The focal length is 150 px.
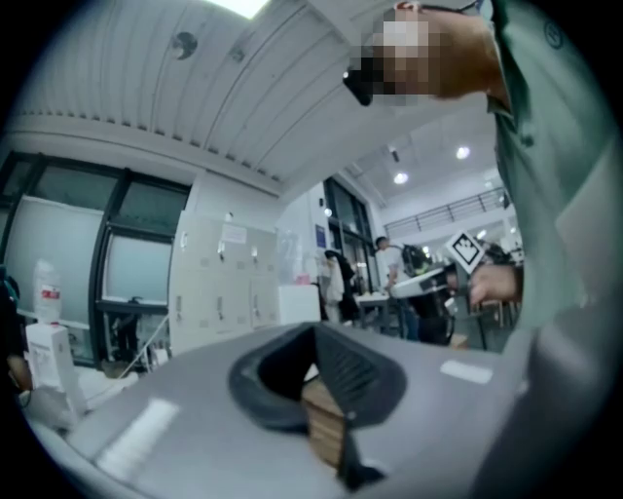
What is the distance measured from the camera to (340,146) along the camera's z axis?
1428mm

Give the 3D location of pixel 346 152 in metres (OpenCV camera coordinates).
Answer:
(0.373, -1.072, 1.406)

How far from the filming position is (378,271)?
18.096 ft

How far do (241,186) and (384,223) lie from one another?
681.2 centimetres

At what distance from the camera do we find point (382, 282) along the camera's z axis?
5.34 meters

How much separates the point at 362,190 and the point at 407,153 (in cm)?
229.1

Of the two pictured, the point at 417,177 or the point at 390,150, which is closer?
the point at 390,150

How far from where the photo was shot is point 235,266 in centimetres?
110.0

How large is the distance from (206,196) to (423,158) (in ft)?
23.42

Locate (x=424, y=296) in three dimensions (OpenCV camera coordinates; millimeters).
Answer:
(210, 87, 226)

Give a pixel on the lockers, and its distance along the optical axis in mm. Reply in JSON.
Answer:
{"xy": [219, 284], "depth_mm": 977}

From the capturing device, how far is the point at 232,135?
4.204 feet

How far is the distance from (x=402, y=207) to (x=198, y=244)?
7731 mm

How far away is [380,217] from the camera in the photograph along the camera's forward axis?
684.4 cm

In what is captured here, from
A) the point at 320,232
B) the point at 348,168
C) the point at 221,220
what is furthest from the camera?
the point at 348,168

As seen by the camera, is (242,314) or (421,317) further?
(242,314)

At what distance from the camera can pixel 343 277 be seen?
2.37m

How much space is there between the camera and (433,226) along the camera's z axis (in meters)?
5.29
